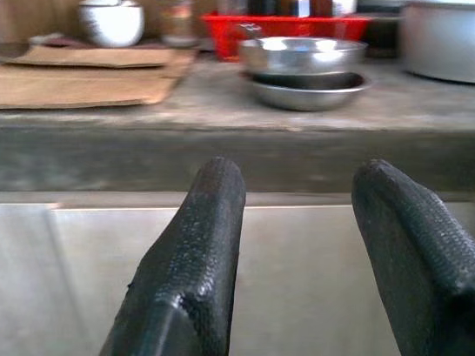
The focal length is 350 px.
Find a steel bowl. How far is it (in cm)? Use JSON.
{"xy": [287, 98], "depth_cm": 37.8}
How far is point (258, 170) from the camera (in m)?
0.366
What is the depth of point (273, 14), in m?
0.663
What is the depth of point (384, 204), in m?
0.080
